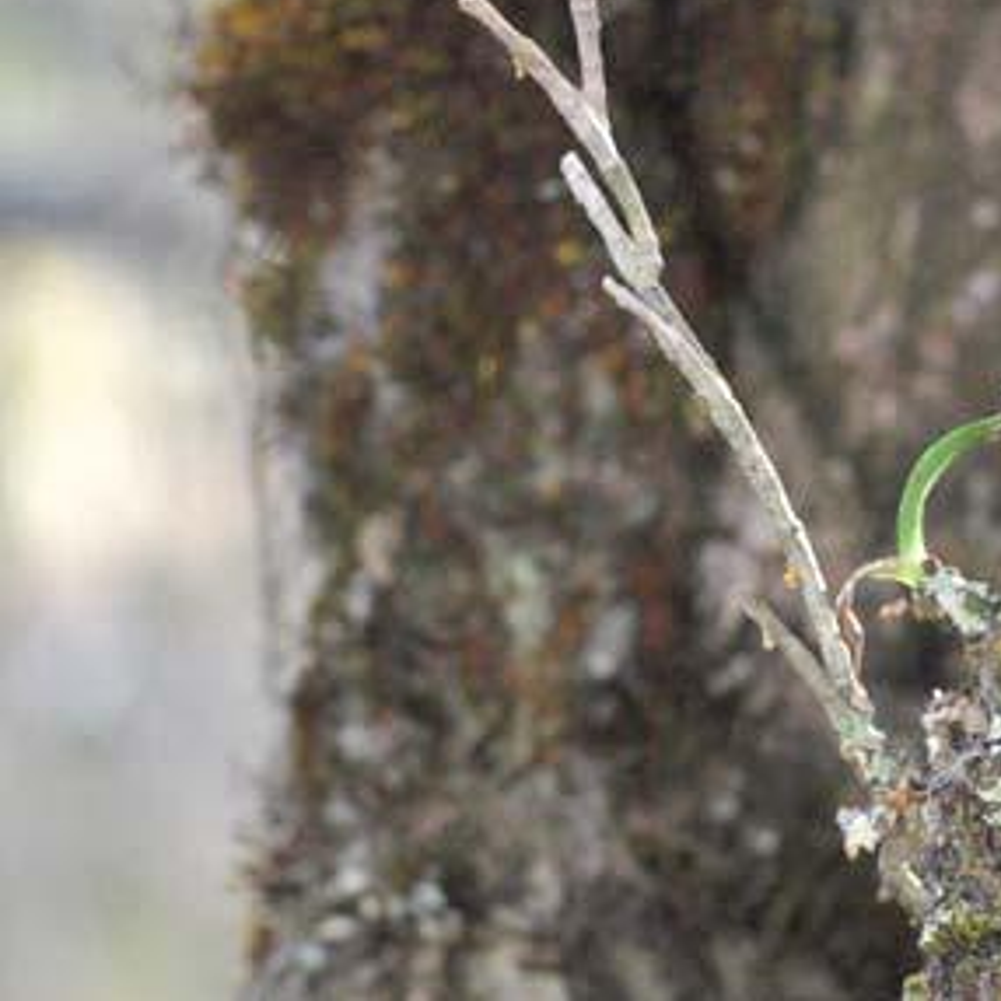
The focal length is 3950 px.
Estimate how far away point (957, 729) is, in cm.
41.9
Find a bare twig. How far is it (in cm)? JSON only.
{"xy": [631, 222], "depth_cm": 41.2}
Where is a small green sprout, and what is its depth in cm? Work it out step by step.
Pixel: (915, 502)
Edge pixels: (848, 596), (978, 418)
Apparent size = √((978 − 848)² + (596 − 418)²) = 220 px
True size ≈ 2.4 cm
Distance = focal length × true size / apparent size = 3950 × 2.4 / 220 = 43.1 cm
